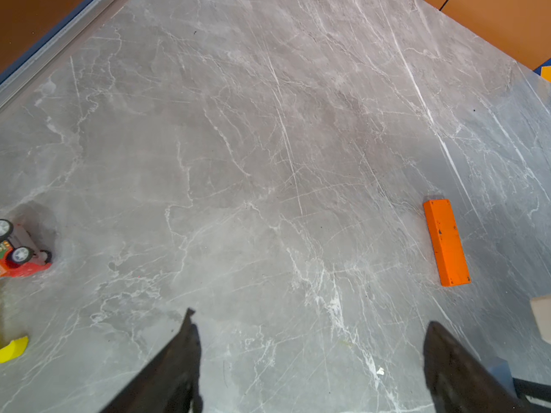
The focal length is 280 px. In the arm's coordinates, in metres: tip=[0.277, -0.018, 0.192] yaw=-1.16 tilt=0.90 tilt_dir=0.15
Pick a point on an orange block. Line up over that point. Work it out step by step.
Orange block: at (445, 242)
Where the gripper would land: (254, 316)
Offset right in the image ≈ 0.203 m
Offset up in the image ≈ 0.068 m
Image right, in the arm's axes = (cos(yaw), sin(yaw)) = (cos(-1.16), sin(-1.16)) = (0.399, -0.917)
Image up, in the arm's axes = (-sin(yaw), cos(yaw)) = (0.917, 0.399)
Move = offset right · image right + offset up · image up = 0.203 · (0.399, -0.917) + 0.068 · (0.917, 0.399) = (0.143, -0.159) m
Goal = tip + move = (0.277, -0.018) + (0.143, -0.159) = (0.420, -0.177) m
Length of the move = √(0.143² + (-0.159)²) = 0.214 m
Lined up already (within 0.02 m)? 0.214 ≥ 0.02, so no
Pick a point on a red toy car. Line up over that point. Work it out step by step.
Red toy car: at (3, 250)
Where the gripper would land: (254, 316)
Offset right in the image ≈ -0.179 m
Offset up in the image ≈ 0.042 m
Image right, in the arm's axes = (cos(yaw), sin(yaw)) = (cos(-1.16), sin(-1.16)) = (0.399, -0.917)
Image up, in the arm's axes = (-sin(yaw), cos(yaw)) = (0.917, 0.399)
Move = offset right · image right + offset up · image up = -0.179 · (0.399, -0.917) + 0.042 · (0.917, 0.399) = (-0.033, 0.181) m
Goal = tip + move = (0.277, -0.018) + (-0.033, 0.181) = (0.244, 0.163) m
Length of the move = √((-0.033)² + 0.181²) = 0.184 m
Lined up already (within 0.02 m)? 0.184 ≥ 0.02, so no
